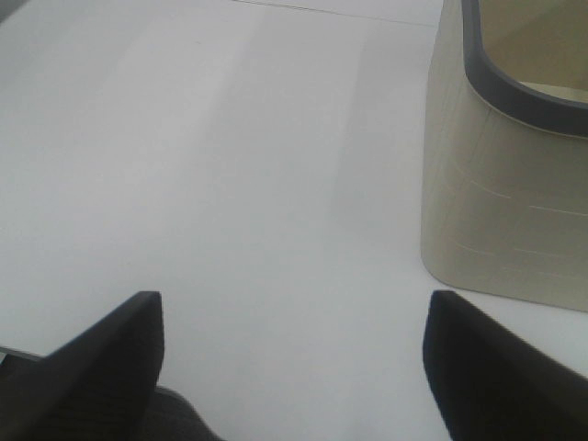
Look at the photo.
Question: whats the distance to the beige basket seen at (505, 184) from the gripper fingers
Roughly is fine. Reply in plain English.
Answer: That's about 207 millimeters.

